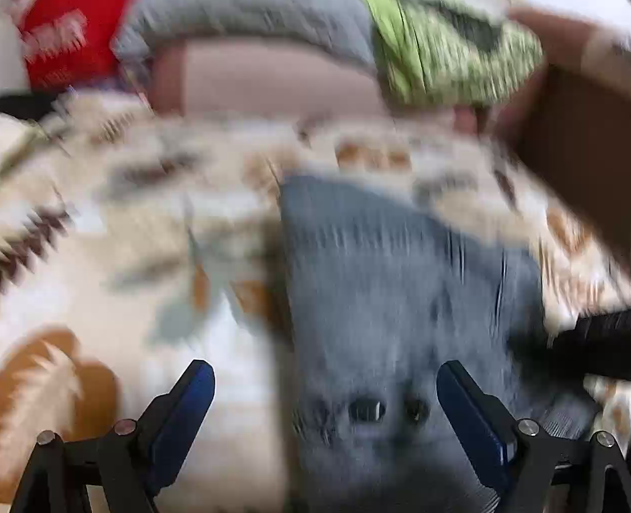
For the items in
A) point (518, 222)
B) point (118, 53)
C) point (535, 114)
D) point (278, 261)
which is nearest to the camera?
point (278, 261)

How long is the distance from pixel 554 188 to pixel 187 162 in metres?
0.79

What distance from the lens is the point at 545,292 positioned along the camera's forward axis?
0.850 ft

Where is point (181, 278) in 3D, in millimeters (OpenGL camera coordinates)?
(-99, -15, -212)

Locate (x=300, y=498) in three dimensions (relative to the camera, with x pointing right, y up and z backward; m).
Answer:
(-0.008, -0.115, -0.114)

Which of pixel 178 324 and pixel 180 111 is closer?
pixel 178 324

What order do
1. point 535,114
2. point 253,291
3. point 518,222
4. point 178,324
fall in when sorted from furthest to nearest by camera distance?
point 535,114 > point 518,222 > point 253,291 > point 178,324

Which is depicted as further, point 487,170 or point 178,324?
point 487,170

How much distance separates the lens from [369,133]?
56.4 cm

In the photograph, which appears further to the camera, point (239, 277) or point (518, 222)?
point (518, 222)

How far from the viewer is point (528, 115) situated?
0.64 m

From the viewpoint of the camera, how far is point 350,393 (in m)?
0.12

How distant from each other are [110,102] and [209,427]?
651mm

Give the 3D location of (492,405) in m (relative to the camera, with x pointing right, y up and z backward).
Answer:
(0.053, -0.044, -0.073)

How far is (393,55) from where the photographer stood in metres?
0.52

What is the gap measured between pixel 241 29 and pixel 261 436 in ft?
2.21

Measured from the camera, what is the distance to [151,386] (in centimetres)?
14.4

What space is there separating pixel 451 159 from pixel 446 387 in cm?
53.0

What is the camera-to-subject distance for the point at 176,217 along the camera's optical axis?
0.26m

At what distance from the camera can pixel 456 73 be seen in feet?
1.68

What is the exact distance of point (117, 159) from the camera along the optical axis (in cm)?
35.6

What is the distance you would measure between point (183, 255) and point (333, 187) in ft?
0.42

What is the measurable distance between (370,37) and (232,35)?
0.941ft
